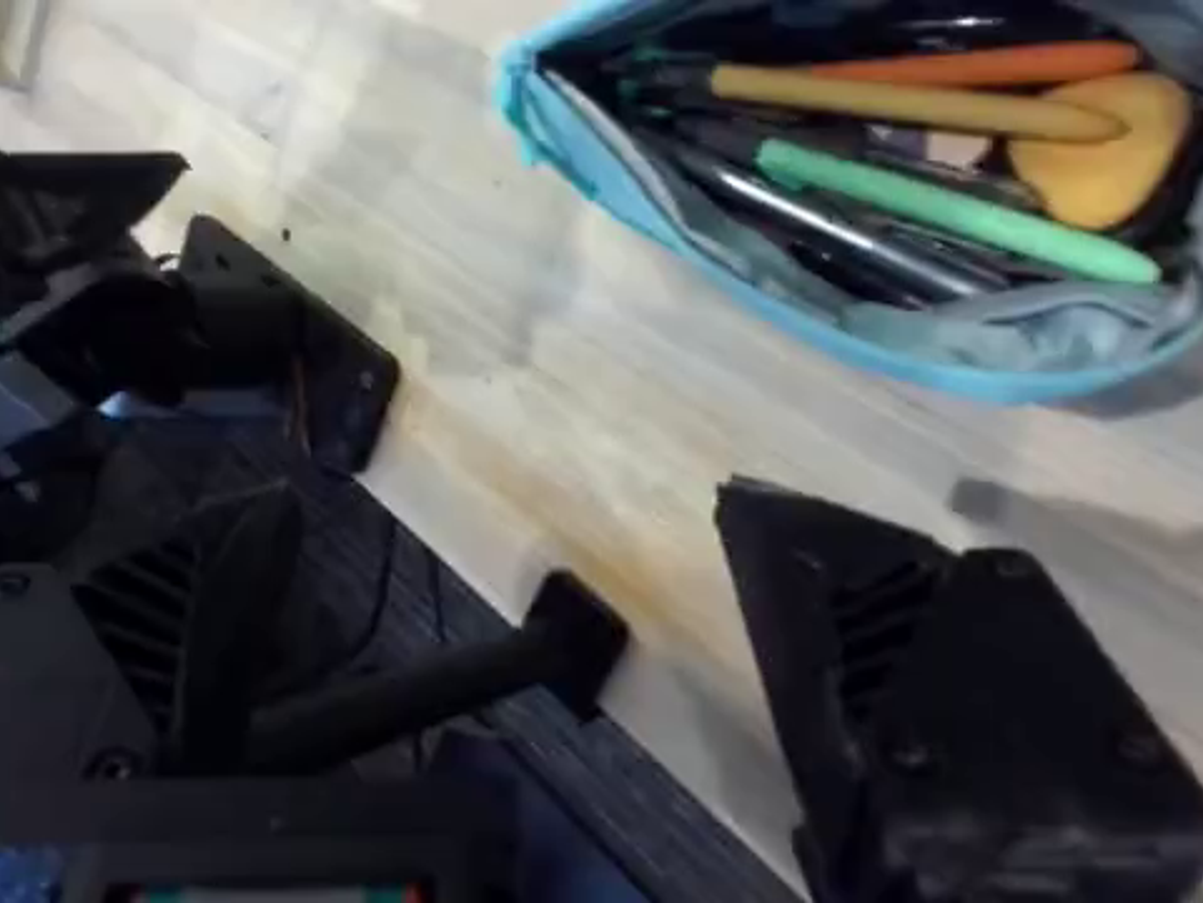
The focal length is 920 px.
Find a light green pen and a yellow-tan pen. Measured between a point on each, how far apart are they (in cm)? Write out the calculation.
Light green pen: at (956, 211), depth ~ 25.3 cm
Yellow-tan pen: at (918, 109), depth ~ 26.7 cm
Offset in the image plane ~ 3.4 cm
Depth offset = 26.7 - 25.3 = 1.4 cm
Straight-line distance = sqrt(offset in the image plane**2 + depth offset**2) = sqrt(3.4**2 + 1.4**2) = 3.7 cm
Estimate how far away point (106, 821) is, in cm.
10.2
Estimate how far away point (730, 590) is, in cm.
35.0
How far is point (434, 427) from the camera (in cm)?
44.8
